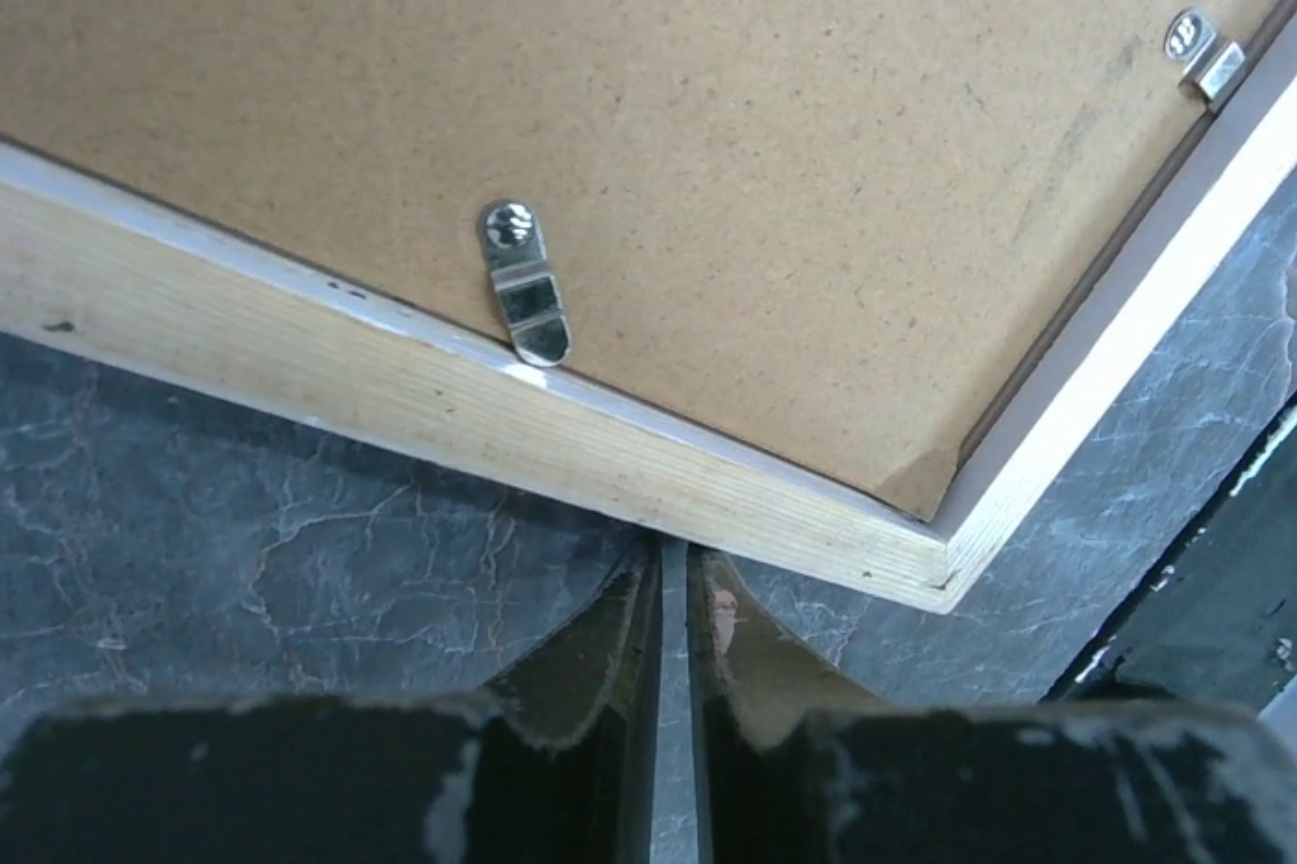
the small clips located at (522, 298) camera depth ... 12 centimeters.
